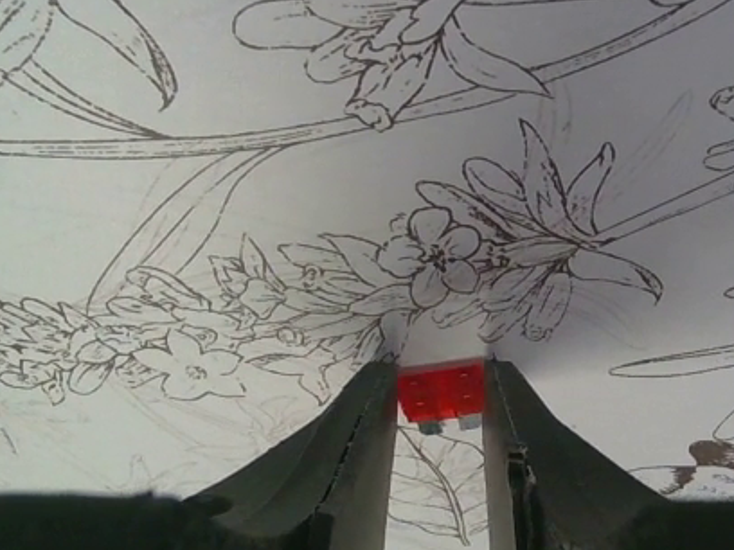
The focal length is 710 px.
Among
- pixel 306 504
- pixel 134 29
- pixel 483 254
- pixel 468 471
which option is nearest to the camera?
pixel 306 504

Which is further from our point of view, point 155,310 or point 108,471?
point 108,471

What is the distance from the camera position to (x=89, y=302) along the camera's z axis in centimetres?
14.3

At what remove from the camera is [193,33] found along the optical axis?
0.111 metres

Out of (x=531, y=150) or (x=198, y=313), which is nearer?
(x=531, y=150)

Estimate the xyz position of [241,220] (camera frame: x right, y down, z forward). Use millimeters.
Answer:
(-22, -10, 130)

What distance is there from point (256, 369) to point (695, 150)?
0.097 m

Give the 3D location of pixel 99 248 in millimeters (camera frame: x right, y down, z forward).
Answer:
(-48, -5, 135)

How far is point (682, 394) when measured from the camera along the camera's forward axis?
15.3cm

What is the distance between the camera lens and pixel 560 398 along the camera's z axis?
0.506ft

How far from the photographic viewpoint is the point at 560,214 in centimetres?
12.7

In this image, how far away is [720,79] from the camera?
0.110 metres

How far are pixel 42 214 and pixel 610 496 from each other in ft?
0.349

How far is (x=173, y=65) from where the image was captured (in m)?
0.114

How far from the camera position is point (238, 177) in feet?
0.410

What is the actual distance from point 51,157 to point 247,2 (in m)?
0.044

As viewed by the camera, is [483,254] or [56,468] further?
[56,468]

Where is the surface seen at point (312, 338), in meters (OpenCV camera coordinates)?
(-0.011, 0.013, 0.146)

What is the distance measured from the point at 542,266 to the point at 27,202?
9.3 cm

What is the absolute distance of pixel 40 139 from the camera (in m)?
0.122

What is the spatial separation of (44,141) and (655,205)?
106 mm

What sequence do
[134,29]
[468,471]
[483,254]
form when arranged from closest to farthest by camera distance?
[134,29] < [483,254] < [468,471]
